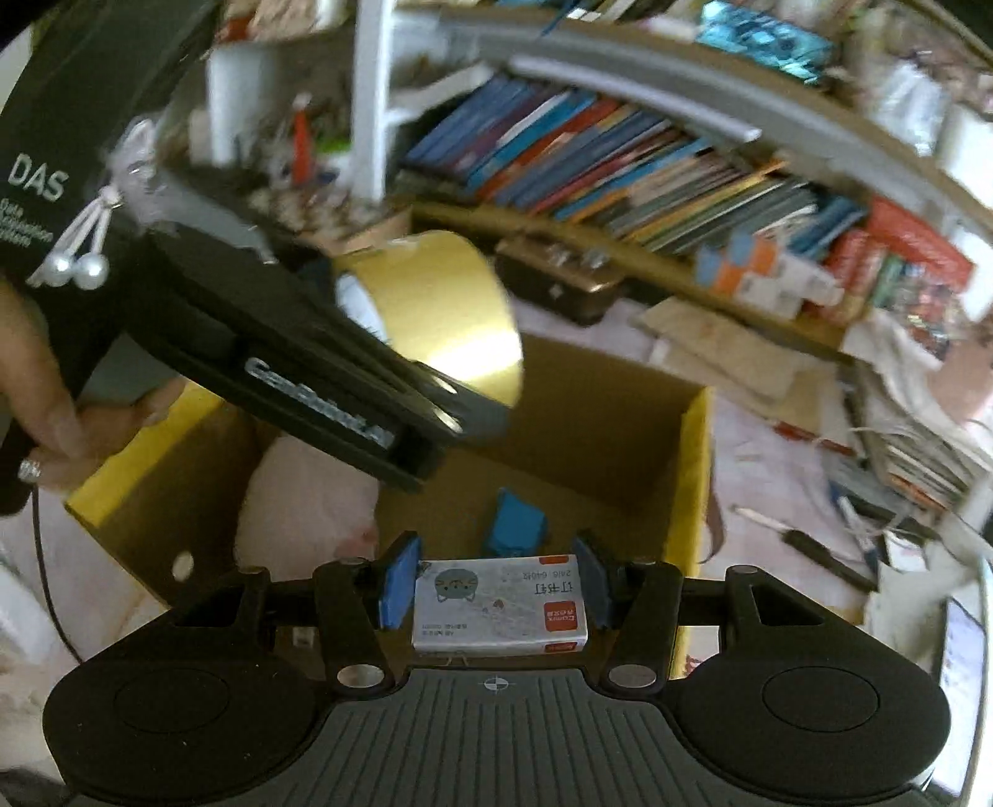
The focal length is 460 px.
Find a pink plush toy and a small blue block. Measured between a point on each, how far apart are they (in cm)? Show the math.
Pink plush toy: pixel (305, 503), depth: about 19.5 cm
Small blue block: pixel (514, 528), depth: about 26.5 cm
Gap in the image plane: about 10.0 cm
Depth gap = 26.5 - 19.5 = 7.0 cm
Total distance = sqrt(gap in the image plane^2 + depth gap^2) = sqrt(10.0^2 + 7.0^2) = 12.2 cm
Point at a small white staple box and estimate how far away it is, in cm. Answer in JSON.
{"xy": [499, 611], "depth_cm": 11.2}
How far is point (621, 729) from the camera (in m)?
0.046
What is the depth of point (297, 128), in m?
0.535
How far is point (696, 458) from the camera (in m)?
0.202
